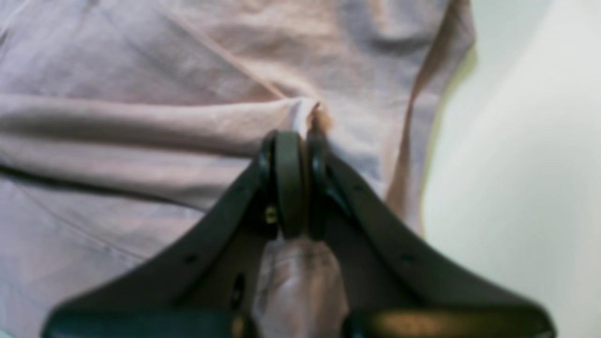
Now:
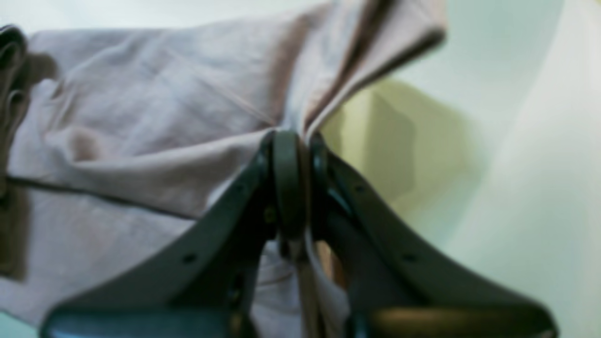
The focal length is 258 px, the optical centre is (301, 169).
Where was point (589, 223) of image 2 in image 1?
[581, 207]
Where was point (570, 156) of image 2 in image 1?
[573, 121]
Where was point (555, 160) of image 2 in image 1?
[553, 126]
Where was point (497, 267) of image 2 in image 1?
[461, 254]
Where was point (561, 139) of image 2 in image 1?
[565, 99]
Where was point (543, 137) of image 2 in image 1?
[542, 94]
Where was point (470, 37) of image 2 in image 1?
out of view
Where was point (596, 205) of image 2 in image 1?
[594, 185]
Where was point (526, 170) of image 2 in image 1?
[514, 135]
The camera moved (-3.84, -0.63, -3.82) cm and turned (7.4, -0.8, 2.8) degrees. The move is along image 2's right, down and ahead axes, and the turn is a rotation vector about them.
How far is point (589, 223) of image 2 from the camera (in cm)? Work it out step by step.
In image 1: (581, 207)
Lens distortion: too large to triangulate
Estimated depth ≈ 17.0 cm
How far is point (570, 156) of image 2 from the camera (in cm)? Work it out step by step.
In image 1: (573, 121)
Lens distortion: small
With the camera's turn undone = (573, 121) rotated by (-7.4, 0.8, -2.8) degrees = (574, 141)
Parallax in y = 141 - 156 = -15 px
Pixels from centre = 141 - 169 = -28 px
Depth = (focal length × move down - pixels from centre × move ahead) / parallax = (258 × (-0.63) - (-28) × (-3.82)) / (-15) = (-162.54 - 106.96) / (-15) = -269.5 / (-15) = 18.0 cm
